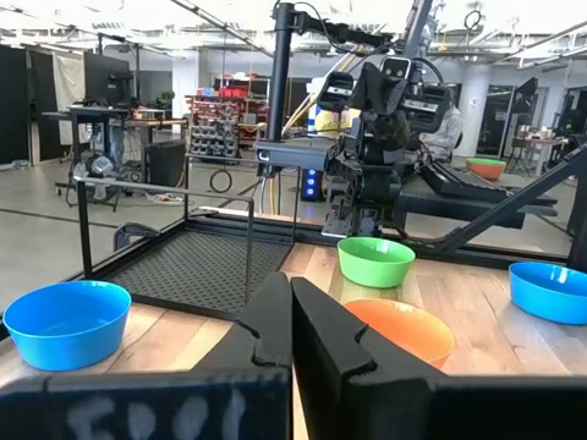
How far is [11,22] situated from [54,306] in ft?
14.12

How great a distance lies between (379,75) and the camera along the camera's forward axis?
0.55 metres

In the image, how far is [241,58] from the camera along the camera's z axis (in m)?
3.27

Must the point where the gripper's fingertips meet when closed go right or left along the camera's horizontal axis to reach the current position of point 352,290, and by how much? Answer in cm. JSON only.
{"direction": "right", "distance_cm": 7.1}

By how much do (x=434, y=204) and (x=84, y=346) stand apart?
2.147 feet

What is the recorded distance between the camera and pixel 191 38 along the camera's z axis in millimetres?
3228

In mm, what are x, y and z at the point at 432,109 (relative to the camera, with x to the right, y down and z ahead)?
(196, -158, 585)

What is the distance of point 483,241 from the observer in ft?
2.27

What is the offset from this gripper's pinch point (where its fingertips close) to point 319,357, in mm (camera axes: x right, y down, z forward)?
(5, 6, -35)

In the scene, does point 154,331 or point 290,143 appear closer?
point 154,331

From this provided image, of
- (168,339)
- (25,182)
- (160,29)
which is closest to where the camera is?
(168,339)

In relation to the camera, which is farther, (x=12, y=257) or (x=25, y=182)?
(x=25, y=182)

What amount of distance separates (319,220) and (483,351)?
36.3cm

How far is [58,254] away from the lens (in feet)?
7.76

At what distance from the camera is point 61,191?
3.53 meters

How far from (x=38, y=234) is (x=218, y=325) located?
111.74 inches

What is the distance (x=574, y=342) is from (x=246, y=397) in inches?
19.05

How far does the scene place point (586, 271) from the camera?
0.58 m

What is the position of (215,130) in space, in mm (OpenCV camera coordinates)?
(-600, -687, 2995)

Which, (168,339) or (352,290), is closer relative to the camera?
(168,339)

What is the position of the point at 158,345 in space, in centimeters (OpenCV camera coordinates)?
(-13.0, 12.0, 36.8)

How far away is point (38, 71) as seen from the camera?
3460 mm

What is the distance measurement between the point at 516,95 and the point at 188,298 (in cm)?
320.0

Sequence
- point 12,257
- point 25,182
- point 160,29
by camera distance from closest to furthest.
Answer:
point 12,257 → point 160,29 → point 25,182

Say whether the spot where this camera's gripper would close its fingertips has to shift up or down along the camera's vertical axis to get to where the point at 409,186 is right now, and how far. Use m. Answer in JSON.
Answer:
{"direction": "up", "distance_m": 0.091}

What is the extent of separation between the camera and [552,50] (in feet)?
9.44

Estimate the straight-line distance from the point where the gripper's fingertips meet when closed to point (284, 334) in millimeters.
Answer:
38
